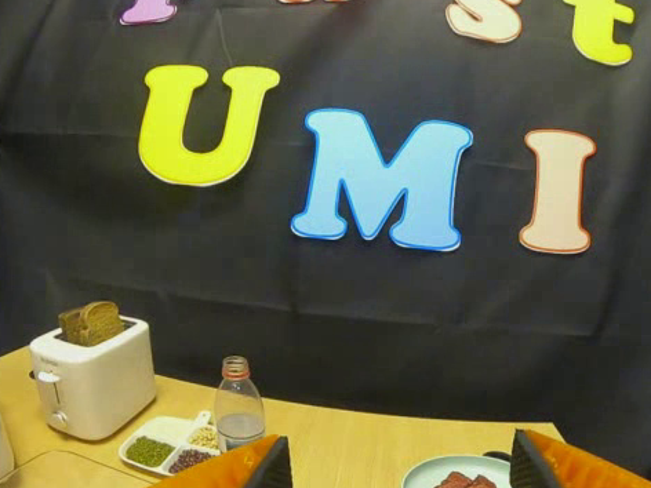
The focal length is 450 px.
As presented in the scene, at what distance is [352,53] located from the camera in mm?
889

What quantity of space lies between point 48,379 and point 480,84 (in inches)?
38.95

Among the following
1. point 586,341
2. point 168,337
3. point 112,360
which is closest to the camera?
point 112,360

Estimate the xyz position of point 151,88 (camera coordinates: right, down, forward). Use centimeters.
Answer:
(-42.6, -41.0, 93.3)

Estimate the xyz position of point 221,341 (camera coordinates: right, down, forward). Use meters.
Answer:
(-0.232, 0.236, 0.930)

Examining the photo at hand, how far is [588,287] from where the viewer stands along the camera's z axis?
0.78 meters

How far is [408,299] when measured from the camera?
85.7 cm

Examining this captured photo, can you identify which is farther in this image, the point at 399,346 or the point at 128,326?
the point at 399,346

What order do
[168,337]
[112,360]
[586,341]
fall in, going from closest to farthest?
[112,360] → [586,341] → [168,337]

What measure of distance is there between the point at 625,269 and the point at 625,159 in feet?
0.89

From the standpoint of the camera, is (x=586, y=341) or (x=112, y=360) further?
(x=586, y=341)

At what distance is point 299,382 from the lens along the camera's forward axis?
89.9 cm

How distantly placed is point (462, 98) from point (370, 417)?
73.2 centimetres

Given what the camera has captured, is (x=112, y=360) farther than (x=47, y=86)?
No

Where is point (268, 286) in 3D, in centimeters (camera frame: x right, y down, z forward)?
(-12.0, 9.8, 91.2)

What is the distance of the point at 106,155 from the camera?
96.0cm

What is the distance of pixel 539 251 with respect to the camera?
0.80m

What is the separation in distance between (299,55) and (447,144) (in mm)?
399

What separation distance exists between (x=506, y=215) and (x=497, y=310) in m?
0.22

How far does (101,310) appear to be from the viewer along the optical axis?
63.3cm

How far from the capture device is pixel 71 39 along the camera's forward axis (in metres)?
0.97

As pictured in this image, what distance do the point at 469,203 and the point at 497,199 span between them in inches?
2.25

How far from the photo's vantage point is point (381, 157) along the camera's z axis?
87.2cm
